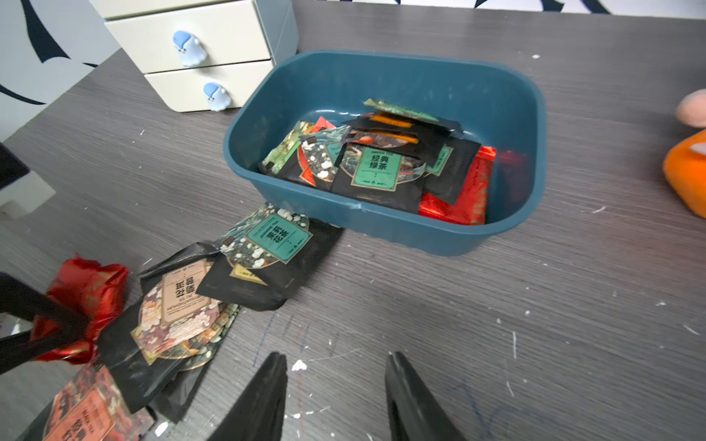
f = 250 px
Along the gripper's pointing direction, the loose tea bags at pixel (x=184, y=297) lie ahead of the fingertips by 9 centimeters.
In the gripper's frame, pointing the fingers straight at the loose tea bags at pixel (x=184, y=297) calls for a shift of 13 centimeters to the left and 5 centimeters down.
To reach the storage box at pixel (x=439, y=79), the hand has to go right.
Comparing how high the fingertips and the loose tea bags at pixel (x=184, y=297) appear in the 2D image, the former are lower.
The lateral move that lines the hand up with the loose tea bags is 13 centimeters to the left.
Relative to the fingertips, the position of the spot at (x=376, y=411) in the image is lower.
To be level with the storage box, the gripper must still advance 20 centimeters.
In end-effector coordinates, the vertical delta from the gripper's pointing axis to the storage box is 10 centimeters up.
